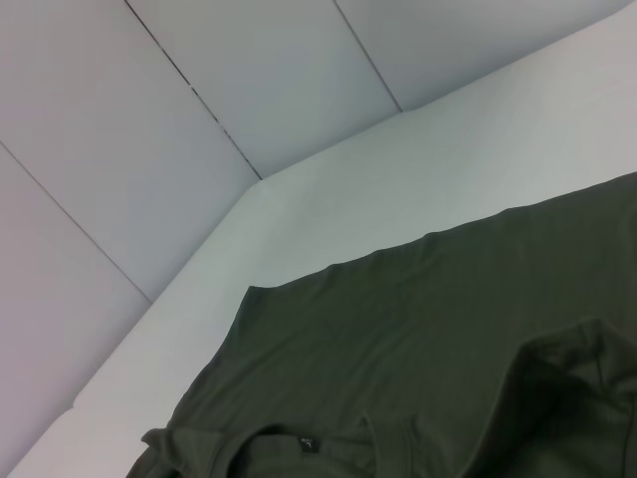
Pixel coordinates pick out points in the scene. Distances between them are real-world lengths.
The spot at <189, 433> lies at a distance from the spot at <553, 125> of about 49 centimetres.
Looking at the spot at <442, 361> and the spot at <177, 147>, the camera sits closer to the spot at <442, 361>.
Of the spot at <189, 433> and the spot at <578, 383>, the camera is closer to the spot at <578, 383>.
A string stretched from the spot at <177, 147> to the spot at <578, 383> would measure 96 centimetres.
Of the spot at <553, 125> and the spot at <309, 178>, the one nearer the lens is the spot at <553, 125>.
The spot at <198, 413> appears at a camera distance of 61 centimetres.
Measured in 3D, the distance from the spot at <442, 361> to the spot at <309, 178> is 66 centimetres.
